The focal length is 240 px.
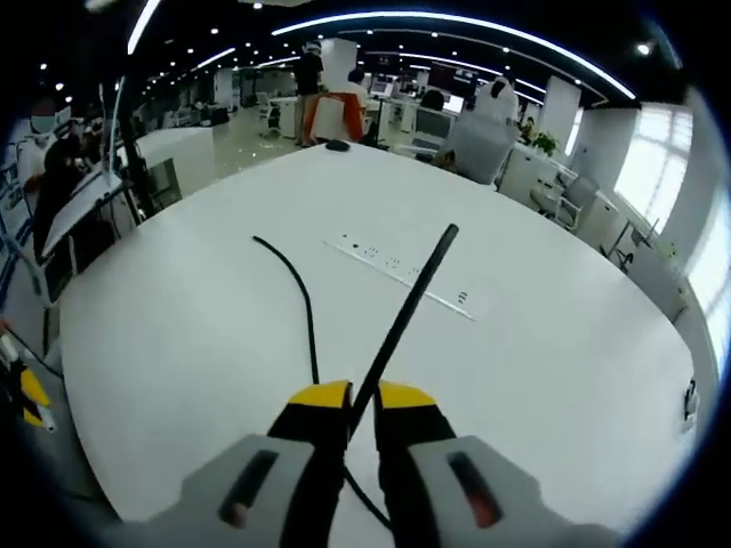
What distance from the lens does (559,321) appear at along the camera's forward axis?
0.334 m

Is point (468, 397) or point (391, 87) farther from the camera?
point (391, 87)

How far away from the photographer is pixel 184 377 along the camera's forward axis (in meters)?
0.214

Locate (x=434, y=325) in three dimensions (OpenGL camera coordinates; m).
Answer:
(0.092, -0.065, -0.312)

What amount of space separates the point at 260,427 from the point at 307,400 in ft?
0.584

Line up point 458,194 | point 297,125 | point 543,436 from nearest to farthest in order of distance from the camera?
1. point 543,436
2. point 458,194
3. point 297,125

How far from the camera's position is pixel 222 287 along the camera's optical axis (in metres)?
0.320

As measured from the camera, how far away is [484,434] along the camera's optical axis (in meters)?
0.207

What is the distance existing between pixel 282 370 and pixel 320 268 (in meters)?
0.170

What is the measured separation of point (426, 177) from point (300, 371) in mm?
666

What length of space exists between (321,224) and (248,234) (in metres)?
0.144

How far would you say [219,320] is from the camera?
0.280 meters

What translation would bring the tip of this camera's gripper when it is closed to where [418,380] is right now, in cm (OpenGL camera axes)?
(5.6, -5.7, -13.0)

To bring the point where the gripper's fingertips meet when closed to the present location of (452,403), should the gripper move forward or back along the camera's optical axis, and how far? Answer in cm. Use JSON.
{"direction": "forward", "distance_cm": 11.0}

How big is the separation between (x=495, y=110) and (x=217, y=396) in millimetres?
2510

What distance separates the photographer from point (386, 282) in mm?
362

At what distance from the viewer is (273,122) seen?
3641mm

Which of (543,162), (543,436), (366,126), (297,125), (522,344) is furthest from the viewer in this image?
(297,125)

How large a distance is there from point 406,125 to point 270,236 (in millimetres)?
4436

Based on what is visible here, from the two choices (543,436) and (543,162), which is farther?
(543,162)

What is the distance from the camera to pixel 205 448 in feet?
0.535

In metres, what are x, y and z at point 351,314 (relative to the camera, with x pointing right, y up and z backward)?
(-0.020, -0.048, -0.314)

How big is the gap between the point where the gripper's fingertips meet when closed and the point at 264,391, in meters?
0.166

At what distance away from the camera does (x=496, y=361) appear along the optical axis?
0.277 m

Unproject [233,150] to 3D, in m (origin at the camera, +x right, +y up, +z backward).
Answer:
(-2.130, 2.047, -3.060)

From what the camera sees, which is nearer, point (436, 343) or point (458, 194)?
point (436, 343)

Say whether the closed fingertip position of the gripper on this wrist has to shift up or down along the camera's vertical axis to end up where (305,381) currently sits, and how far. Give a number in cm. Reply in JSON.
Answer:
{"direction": "down", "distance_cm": 5.3}
